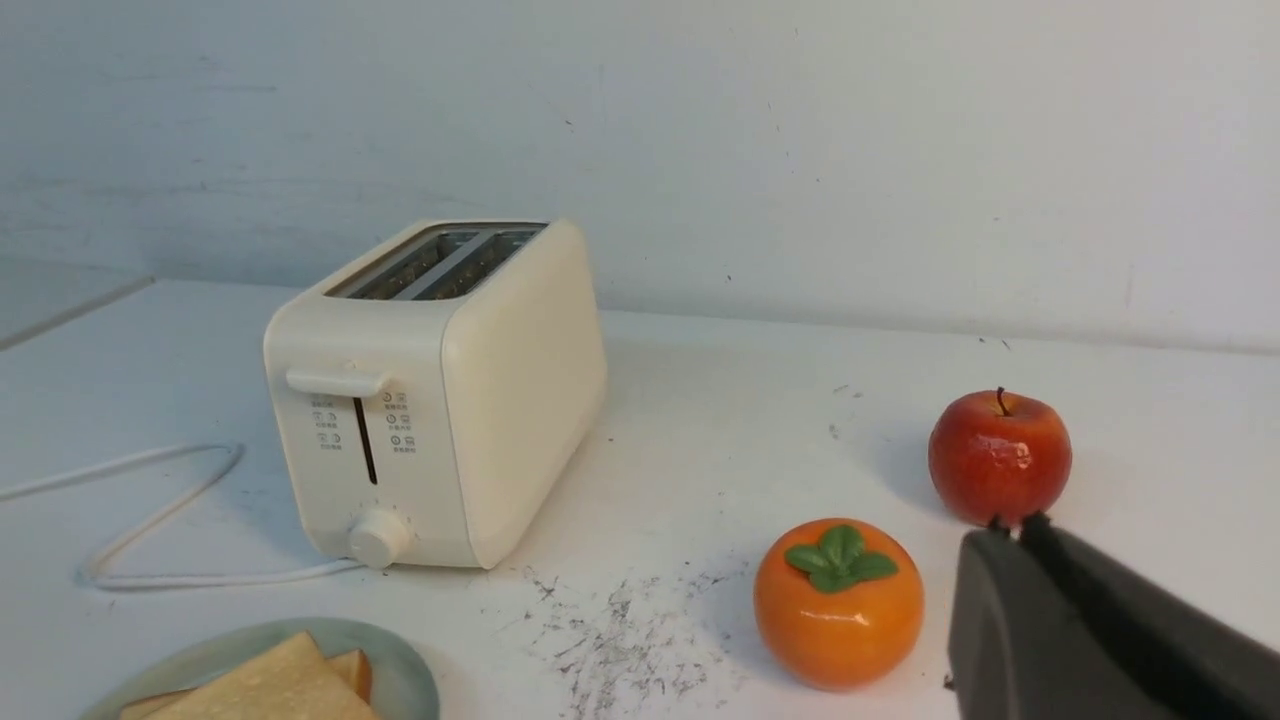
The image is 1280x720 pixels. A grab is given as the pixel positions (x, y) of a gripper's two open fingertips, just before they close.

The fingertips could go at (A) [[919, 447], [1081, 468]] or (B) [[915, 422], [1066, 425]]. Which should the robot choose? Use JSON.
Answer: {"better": "A", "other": "slips"}

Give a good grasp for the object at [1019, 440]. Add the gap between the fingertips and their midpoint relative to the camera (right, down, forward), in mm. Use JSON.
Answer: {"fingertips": [[918, 451], [1081, 465]], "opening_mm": 90, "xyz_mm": [200, 49, 539]}

